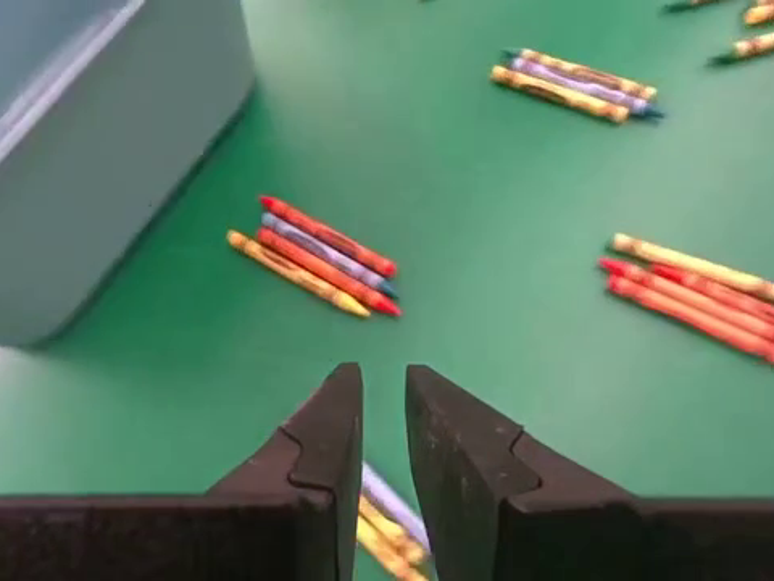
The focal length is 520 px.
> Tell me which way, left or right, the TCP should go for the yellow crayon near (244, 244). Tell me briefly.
Left for the yellow crayon near (244, 244).
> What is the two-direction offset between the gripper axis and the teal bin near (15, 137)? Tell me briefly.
That's 5.3 inches to the left and 1.7 inches up.
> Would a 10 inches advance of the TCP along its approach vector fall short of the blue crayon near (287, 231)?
no
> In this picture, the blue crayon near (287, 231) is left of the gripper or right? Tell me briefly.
Left, that's it.
